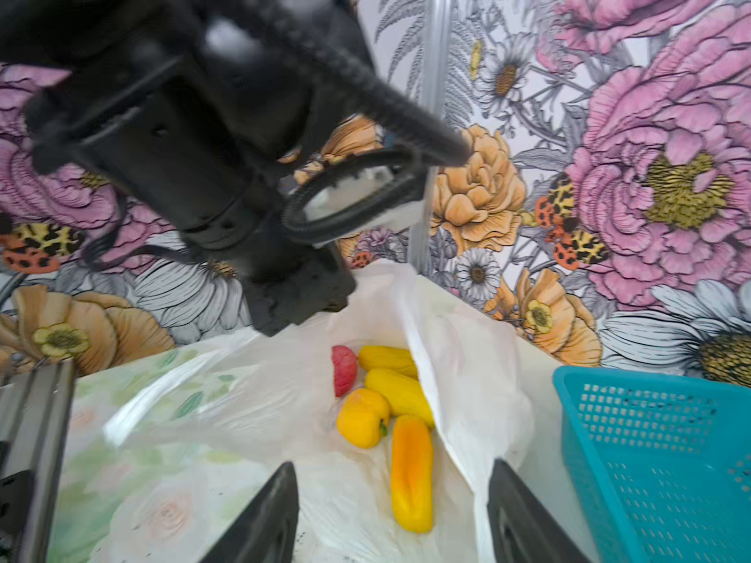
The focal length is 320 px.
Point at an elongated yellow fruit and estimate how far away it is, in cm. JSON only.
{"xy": [412, 446], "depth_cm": 37.1}
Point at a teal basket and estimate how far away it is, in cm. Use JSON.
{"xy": [703, 475], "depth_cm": 40.1}
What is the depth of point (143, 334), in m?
0.57
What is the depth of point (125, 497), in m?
0.35
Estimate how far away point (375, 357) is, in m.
0.50
